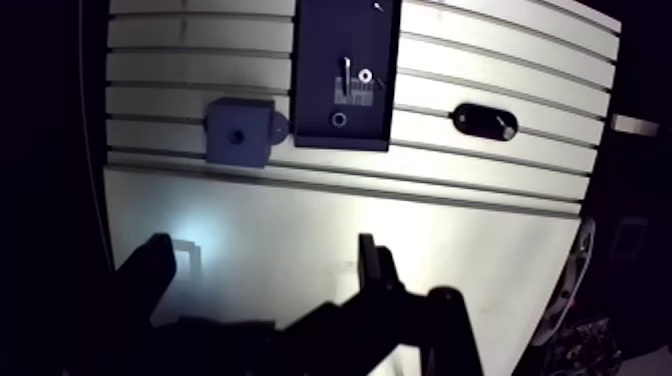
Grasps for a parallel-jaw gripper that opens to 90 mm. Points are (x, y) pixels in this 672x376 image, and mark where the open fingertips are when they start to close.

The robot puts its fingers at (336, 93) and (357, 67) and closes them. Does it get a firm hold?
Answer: No

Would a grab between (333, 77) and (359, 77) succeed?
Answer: Yes

